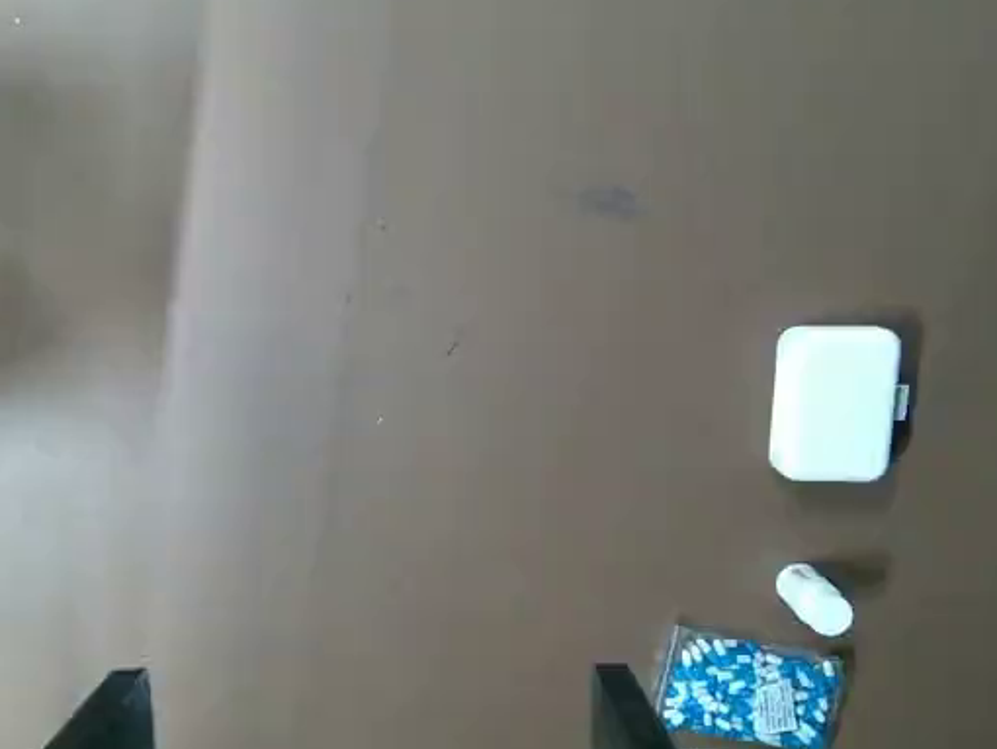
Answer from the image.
Measure longest side of the small white box. Answer in cm. 10.7 centimeters
what is distance of the small white box to the camera
Answer in cm. 51.5 centimeters
